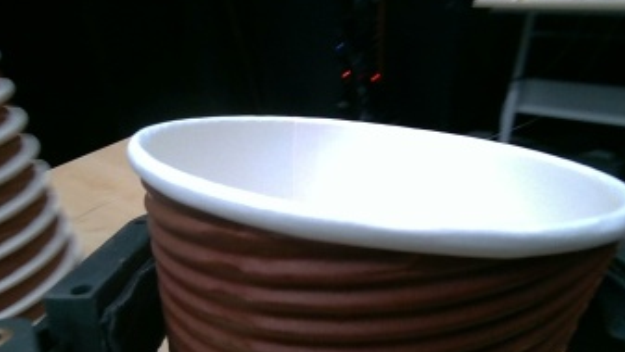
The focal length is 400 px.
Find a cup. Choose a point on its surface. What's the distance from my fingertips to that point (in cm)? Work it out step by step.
Where the fingertips would meet: at (350, 219), depth: about 11.2 cm
Cup: at (382, 254), depth: about 4.9 cm
Forward = object depth - fingertip depth = 4.9 - 11.2 = -6.3 cm
Right of the fingertips: about -0.1 cm
Down from the fingertips: about 0.1 cm
Total distance = sqrt(forward^2 + right^2 + down^2) = sqrt((-6.3)^2 + (-0.1)^2 + 0.1^2) = 6.3 cm
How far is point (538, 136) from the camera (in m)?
1.95
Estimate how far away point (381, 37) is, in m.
1.99
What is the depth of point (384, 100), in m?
2.15
